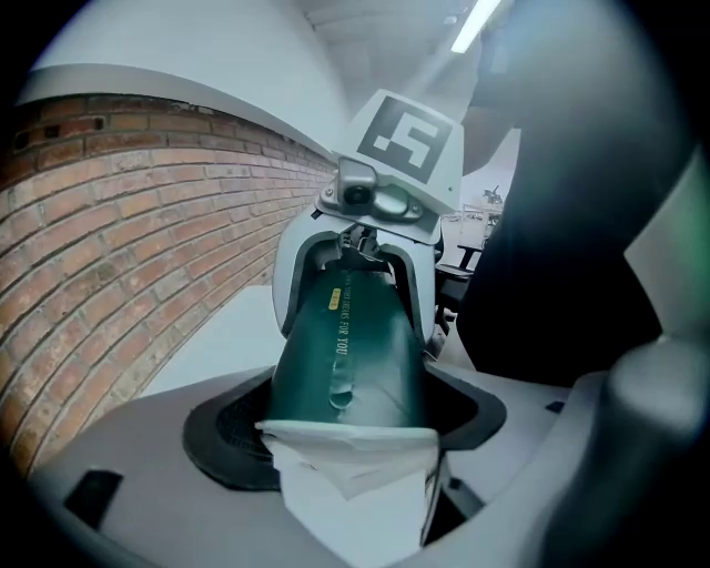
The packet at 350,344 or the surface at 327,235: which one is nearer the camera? packet at 350,344
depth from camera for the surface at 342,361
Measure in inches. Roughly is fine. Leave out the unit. 3
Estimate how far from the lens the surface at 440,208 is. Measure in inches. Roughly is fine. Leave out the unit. 4
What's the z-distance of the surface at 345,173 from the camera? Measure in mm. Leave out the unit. 92
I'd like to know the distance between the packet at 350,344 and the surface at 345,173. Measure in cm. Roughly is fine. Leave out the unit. 10
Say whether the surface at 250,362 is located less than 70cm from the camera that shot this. yep
